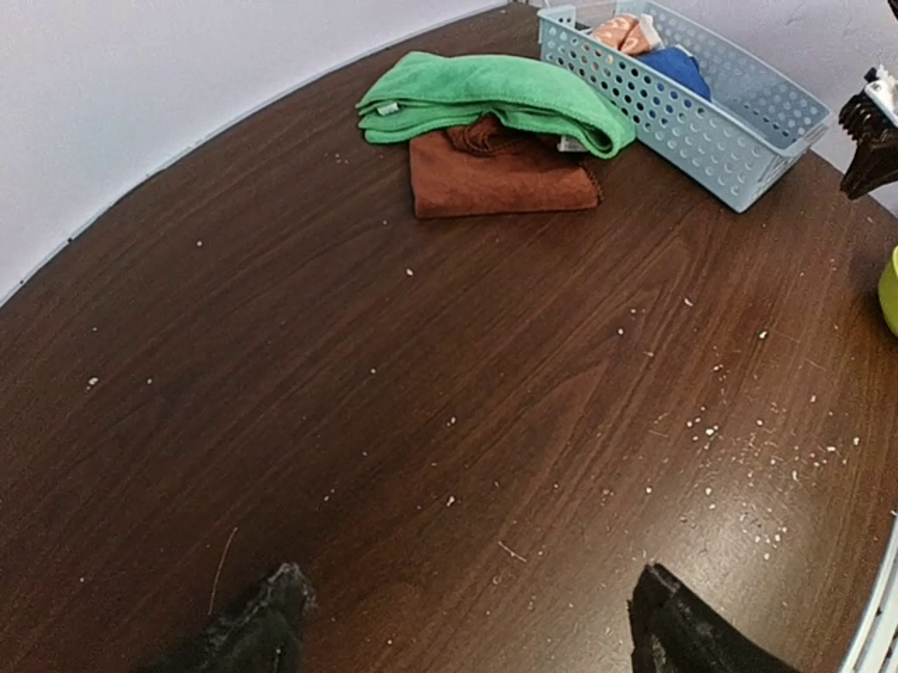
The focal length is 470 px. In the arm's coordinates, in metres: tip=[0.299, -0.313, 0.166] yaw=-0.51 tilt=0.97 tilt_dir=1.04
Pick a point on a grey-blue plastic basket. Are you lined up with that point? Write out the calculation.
Grey-blue plastic basket: at (734, 140)
Going straight down, the gripper lands at: (453, 602)
Error right in the image ≈ 0.231 m
Error up in the image ≈ 0.322 m
Image right, in the arm's axes = (cos(yaw), sin(yaw)) = (cos(-0.51), sin(-0.51)) = (0.873, -0.488)
Image up, in the arm's axes = (-sin(yaw), cos(yaw)) = (0.488, 0.873)
Move = error right * image right + error up * image up = 0.231 * (0.873, -0.488) + 0.322 * (0.488, 0.873) = (0.359, 0.168) m
New position = tip + move = (0.299, -0.313) + (0.359, 0.168) = (0.658, -0.145) m
Distance to move = sqrt(0.359^2 + 0.168^2) = 0.396 m
Lined up (within 0.02 m)? 0.396 >= 0.02, so no
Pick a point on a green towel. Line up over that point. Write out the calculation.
Green towel: at (431, 91)
Going straight down, the gripper lands at: (453, 602)
Error right in the image ≈ -0.028 m
Error up in the image ≈ 0.383 m
Image right, in the arm's axes = (cos(yaw), sin(yaw)) = (cos(-0.51), sin(-0.51)) = (0.873, -0.488)
Image up, in the arm's axes = (-sin(yaw), cos(yaw)) = (0.488, 0.873)
Move = error right * image right + error up * image up = -0.028 * (0.873, -0.488) + 0.383 * (0.488, 0.873) = (0.162, 0.348) m
New position = tip + move = (0.299, -0.313) + (0.162, 0.348) = (0.461, 0.035) m
Distance to move = sqrt(0.162^2 + 0.348^2) = 0.384 m
Lined up before moving (within 0.02 m)? 0.384 >= 0.02, so no
